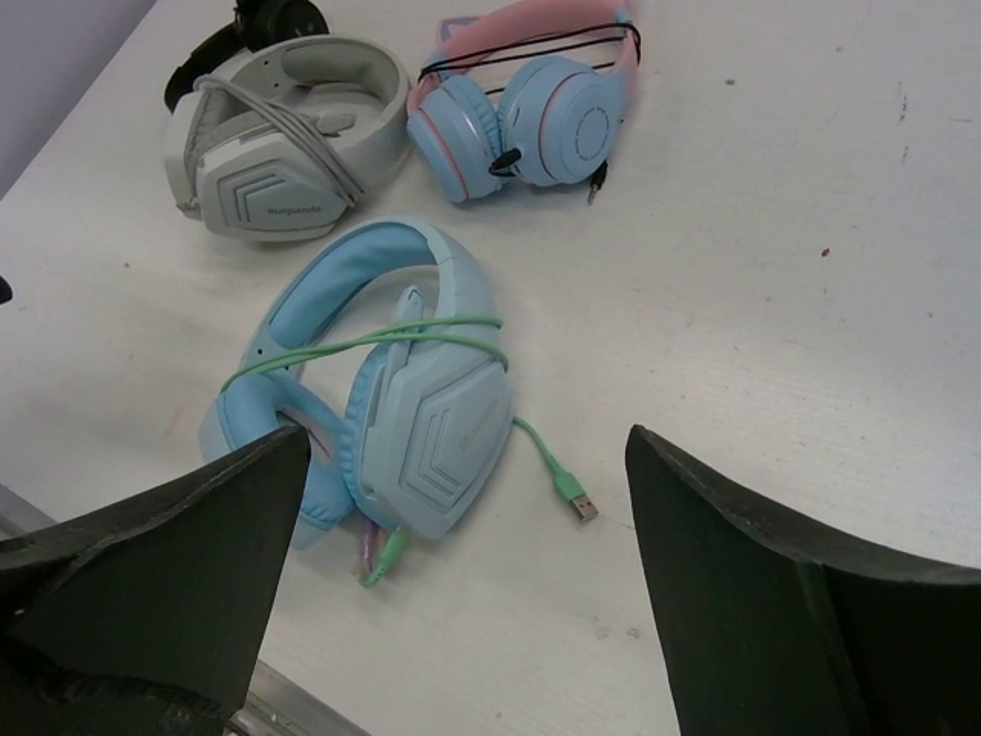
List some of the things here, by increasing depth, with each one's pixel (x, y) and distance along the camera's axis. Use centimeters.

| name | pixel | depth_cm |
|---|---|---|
| light blue headphones | [426, 422] | 29.9 |
| pink and blue headphones | [558, 120] | 37.1 |
| white headphones | [250, 154] | 40.4 |

